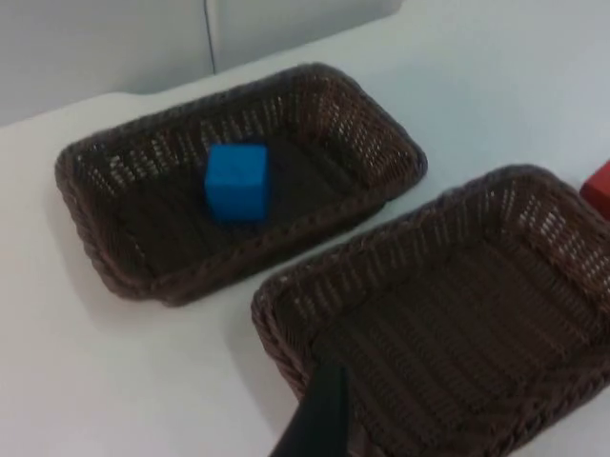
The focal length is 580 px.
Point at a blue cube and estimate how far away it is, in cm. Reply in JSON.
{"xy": [236, 182], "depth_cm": 49.5}
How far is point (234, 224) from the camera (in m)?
0.536
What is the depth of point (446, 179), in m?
0.600
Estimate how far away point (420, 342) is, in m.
0.467
